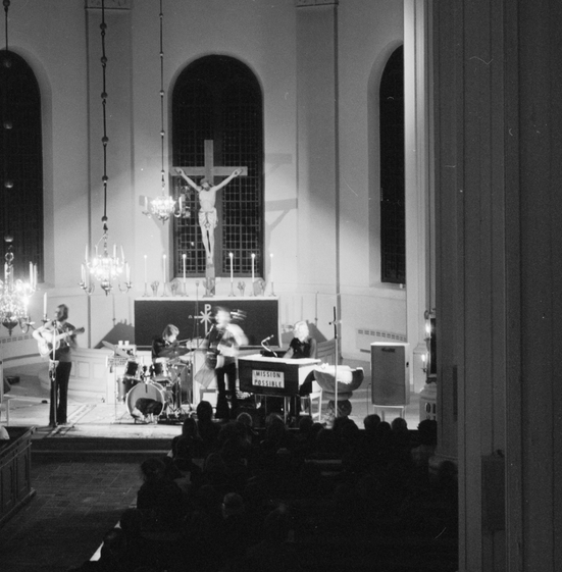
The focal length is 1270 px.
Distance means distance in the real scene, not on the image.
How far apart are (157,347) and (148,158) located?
5169 mm

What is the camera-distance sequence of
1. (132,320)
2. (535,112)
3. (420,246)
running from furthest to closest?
(132,320) → (420,246) → (535,112)

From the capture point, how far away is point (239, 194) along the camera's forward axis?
2371cm

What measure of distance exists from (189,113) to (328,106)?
8.95ft

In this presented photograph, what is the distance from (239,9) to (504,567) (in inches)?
652

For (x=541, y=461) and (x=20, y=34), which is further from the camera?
(x=20, y=34)

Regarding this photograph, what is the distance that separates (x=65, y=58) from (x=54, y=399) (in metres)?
7.18

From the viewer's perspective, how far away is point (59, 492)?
16.1 meters

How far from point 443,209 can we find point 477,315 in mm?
2725

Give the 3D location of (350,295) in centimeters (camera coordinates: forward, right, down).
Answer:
(2255, 122, 15)

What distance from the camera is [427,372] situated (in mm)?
16271

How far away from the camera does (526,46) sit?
5167 mm

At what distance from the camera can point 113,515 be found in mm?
15075

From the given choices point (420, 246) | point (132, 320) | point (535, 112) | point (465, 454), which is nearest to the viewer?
point (535, 112)

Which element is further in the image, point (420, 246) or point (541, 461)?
point (420, 246)

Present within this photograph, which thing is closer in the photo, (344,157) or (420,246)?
(420,246)

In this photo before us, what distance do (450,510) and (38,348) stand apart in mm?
12492

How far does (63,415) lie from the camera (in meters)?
18.9

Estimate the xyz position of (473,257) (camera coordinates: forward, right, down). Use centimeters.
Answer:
(863, 130, -20)

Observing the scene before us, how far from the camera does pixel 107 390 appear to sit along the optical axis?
20.5 m

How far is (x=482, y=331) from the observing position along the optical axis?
849 centimetres

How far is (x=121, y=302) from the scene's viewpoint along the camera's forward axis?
2268 centimetres

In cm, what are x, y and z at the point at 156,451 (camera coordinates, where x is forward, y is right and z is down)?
(1766, -173, 228)
